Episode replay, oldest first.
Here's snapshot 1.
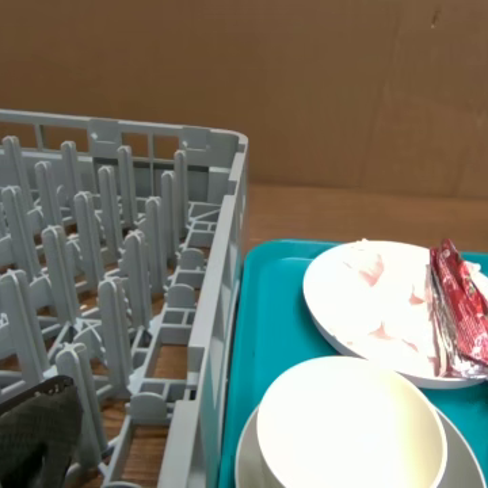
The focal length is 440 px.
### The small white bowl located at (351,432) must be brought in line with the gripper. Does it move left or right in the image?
left

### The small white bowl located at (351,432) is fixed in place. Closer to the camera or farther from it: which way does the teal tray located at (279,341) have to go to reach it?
closer

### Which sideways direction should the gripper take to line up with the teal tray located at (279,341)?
left

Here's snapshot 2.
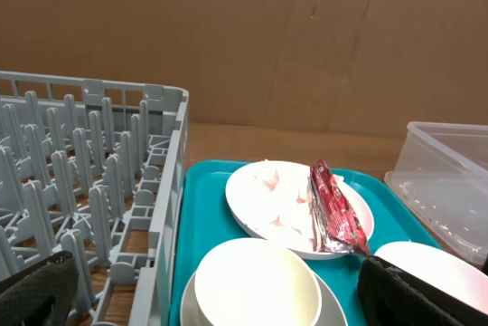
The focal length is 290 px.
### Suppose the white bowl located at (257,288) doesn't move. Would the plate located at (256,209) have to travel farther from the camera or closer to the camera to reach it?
closer

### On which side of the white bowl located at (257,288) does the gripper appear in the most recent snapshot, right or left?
left

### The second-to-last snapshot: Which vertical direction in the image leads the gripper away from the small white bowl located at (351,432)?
up

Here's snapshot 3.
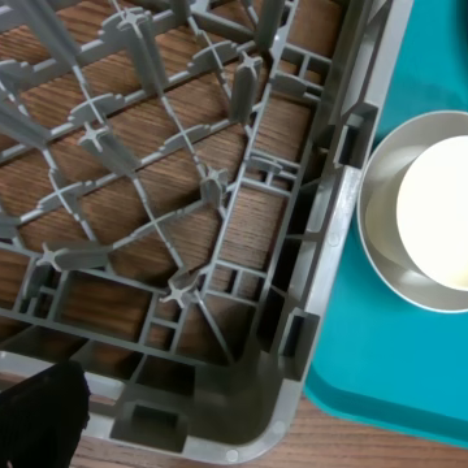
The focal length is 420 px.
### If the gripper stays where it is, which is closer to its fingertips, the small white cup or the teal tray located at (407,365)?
small white cup

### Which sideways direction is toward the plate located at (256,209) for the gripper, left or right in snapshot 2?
right

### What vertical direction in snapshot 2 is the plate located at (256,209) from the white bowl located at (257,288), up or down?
up

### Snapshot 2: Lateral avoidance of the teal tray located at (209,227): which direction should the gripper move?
right

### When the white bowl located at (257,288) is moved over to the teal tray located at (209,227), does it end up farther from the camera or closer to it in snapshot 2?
farther

